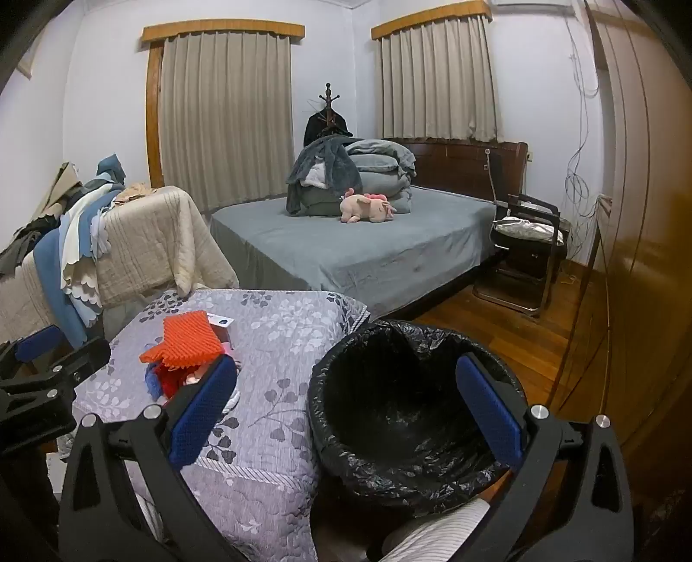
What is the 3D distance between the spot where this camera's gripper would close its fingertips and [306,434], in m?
0.274

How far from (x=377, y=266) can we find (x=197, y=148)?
2.283 metres

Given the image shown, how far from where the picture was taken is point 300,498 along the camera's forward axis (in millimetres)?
256

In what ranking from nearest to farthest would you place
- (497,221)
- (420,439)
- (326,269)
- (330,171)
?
(420,439) → (326,269) → (497,221) → (330,171)

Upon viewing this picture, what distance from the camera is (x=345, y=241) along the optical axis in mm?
1151

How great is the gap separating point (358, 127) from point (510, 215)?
255.2 centimetres

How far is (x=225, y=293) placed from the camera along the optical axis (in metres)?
0.685

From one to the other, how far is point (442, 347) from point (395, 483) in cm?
29.4

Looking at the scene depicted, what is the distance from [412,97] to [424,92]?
173mm

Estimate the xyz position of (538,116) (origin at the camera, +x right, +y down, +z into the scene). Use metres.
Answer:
(1.655, -1.447, 1.499)

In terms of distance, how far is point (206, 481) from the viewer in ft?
0.781

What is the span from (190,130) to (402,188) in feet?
6.987

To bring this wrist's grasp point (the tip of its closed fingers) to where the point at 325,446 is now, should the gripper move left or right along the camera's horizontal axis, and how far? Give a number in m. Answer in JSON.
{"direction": "left", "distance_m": 0.028}

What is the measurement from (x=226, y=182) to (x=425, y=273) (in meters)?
2.245

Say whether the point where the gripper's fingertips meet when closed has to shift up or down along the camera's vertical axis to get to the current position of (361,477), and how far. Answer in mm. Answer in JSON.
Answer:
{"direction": "down", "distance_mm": 173}

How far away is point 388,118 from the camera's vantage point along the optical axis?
104.68 inches

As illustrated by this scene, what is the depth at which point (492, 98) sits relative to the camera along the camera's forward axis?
169.9 cm

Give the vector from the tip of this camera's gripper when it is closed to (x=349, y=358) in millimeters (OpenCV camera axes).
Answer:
(2, 91, 311)

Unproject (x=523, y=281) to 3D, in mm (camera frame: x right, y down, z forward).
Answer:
(1314, -16, 1672)

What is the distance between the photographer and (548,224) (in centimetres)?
130.2

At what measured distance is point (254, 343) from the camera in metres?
0.508

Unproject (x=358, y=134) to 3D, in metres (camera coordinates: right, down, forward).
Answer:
(0.149, -1.987, 3.155)

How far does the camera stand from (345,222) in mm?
1470

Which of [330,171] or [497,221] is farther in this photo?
[330,171]

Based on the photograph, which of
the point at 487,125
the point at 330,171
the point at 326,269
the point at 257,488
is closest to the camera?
the point at 257,488

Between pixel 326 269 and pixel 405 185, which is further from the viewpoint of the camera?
pixel 405 185

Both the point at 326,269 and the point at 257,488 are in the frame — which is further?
the point at 326,269
